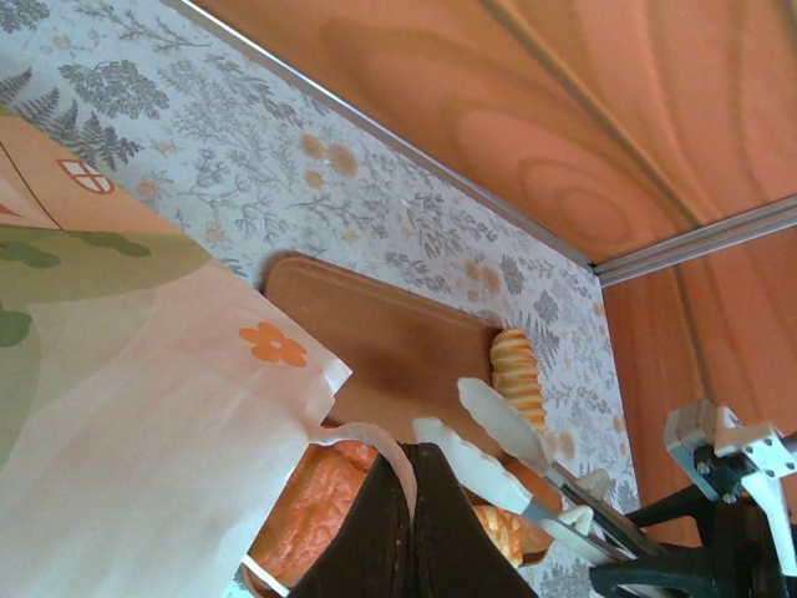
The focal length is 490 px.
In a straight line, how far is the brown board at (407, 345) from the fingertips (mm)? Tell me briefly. Around 410 millimetres, I'd say.
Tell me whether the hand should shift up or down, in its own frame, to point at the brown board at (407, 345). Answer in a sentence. Shift down.
